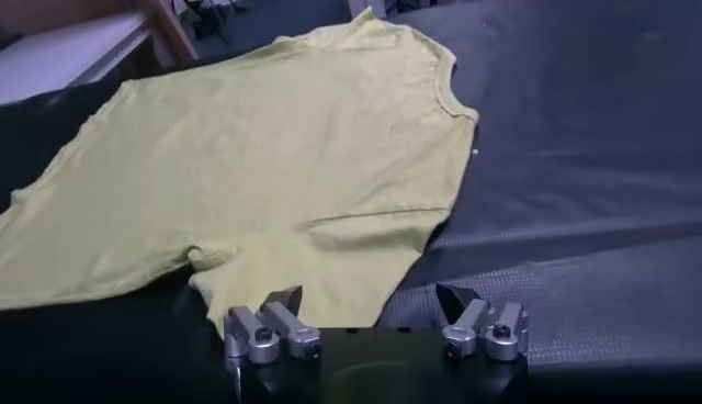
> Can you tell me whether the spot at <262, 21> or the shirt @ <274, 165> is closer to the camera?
Pretty sure it's the shirt @ <274, 165>.
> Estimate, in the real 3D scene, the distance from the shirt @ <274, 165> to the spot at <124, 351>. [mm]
roughly 220 mm
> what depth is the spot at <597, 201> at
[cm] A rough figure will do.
That's 28 cm.
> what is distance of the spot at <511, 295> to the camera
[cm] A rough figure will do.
24 cm.
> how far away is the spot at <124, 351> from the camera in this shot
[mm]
Close to 281 mm.
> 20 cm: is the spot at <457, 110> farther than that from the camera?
yes
